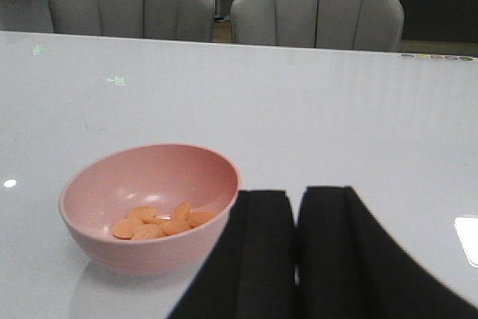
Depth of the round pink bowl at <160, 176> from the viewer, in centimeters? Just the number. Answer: 41.3
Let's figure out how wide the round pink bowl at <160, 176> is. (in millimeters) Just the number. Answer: 129
